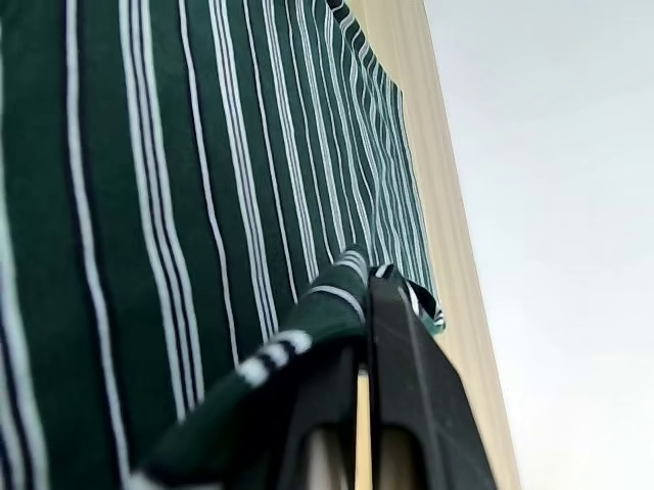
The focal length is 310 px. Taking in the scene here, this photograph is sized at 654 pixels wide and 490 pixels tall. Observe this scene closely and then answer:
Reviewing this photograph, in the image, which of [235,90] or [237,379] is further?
[235,90]

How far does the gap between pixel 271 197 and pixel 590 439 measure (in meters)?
0.677

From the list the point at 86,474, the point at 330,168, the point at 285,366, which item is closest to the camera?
the point at 285,366

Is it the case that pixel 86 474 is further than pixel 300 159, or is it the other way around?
pixel 300 159

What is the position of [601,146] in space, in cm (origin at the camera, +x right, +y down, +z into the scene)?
(44.9, -19.7, 51.5)

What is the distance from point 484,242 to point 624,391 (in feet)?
1.073

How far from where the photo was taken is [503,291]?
59.7 centimetres

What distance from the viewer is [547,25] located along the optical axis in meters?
0.550

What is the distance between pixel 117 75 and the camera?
0.367 feet

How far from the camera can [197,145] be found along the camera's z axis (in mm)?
132

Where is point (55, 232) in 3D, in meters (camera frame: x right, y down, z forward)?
(-0.083, -0.009, 0.092)

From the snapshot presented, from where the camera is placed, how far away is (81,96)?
0.102m

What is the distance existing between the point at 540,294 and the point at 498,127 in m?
0.326

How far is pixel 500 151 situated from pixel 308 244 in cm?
56.7

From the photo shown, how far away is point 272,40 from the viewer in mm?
189

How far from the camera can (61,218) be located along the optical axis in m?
0.094

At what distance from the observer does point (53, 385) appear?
8.6cm
